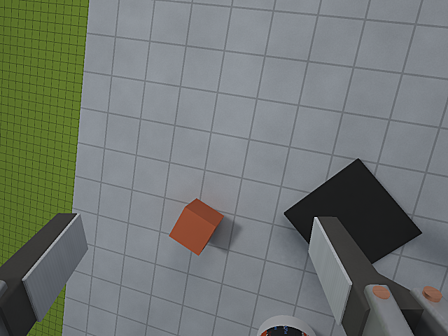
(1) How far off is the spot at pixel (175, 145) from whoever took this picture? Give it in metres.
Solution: 0.266
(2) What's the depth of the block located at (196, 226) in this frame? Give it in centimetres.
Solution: 23.8
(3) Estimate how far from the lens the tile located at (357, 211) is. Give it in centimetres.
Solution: 23.2
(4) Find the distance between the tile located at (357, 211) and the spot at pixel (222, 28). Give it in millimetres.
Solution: 192
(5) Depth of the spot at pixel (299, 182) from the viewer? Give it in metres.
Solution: 0.245
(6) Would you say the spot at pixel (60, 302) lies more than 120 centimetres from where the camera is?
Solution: yes
